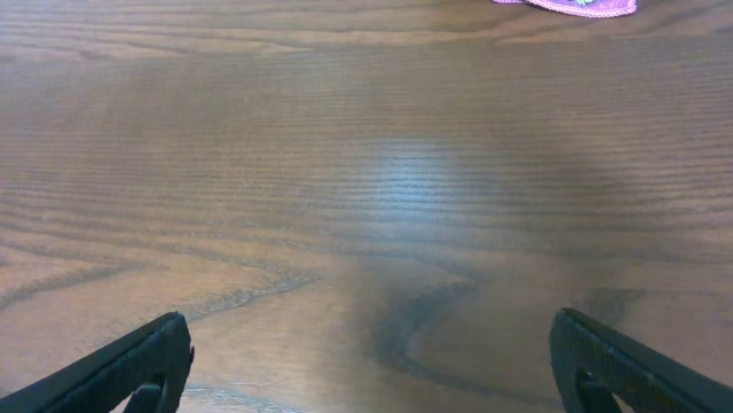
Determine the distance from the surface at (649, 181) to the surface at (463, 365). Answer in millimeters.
145 millimeters

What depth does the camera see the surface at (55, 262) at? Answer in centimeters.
21.8 centimeters

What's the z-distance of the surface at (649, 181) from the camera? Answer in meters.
0.202 meters

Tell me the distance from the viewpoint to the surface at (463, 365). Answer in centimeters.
16.7 centimeters

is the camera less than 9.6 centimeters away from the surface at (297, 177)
No

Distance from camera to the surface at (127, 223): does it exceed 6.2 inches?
Yes

